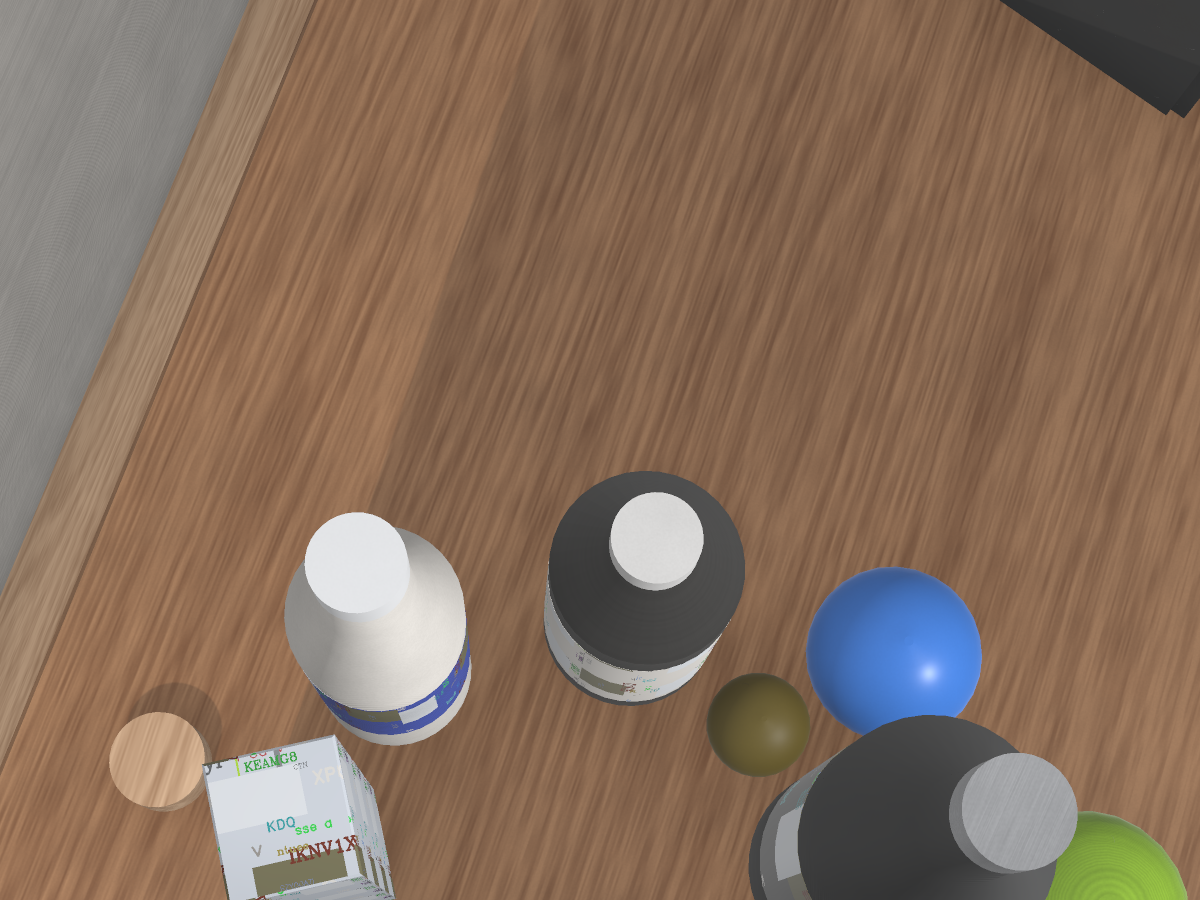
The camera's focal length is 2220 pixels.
The cylinder at (x=159, y=761) has a depth from the camera of 83.8 centimetres.
The depth at the spot at (x=655, y=716) is 87.2 centimetres.
Between the spot at (x=563, y=273) and the bottle at (x=917, y=820), the one that comes first in depth is the bottle at (x=917, y=820).
